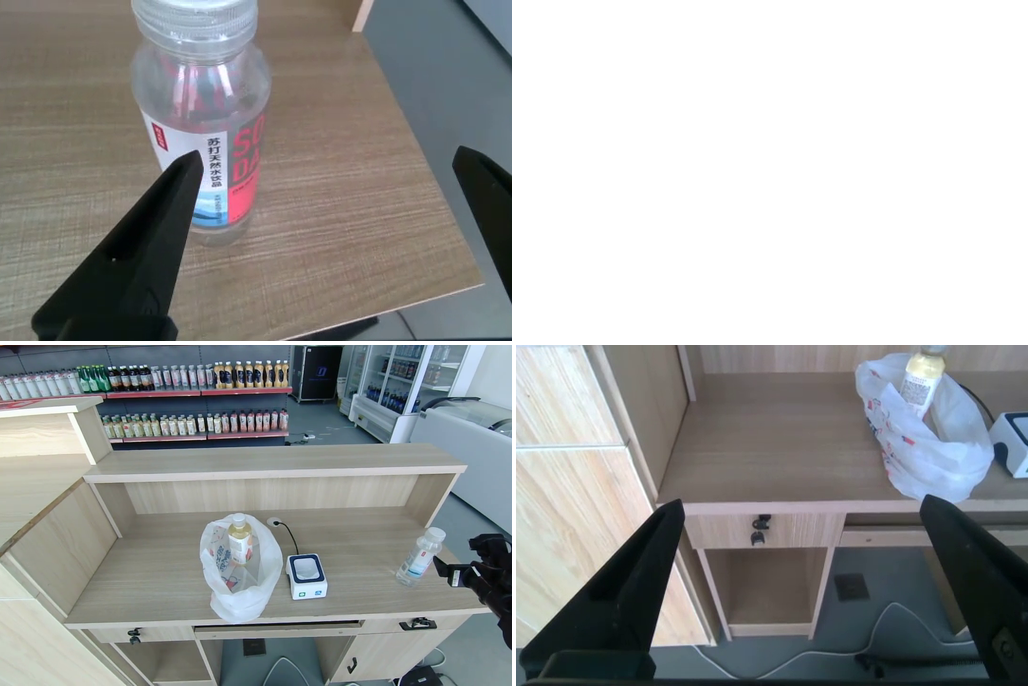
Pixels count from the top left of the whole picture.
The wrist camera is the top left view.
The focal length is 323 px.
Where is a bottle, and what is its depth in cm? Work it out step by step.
Pixel: (200, 128)
Edges: (144, 121), (263, 121)
Size in the image = 263 − 144 = 119 px
Real size ≈ 4.8 cm
Depth = focal length × real size / size in the image = 323 × 4.8 / 119 = 13.0 cm
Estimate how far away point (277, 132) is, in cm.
32.2
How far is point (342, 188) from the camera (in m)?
0.31
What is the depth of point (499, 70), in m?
1.74
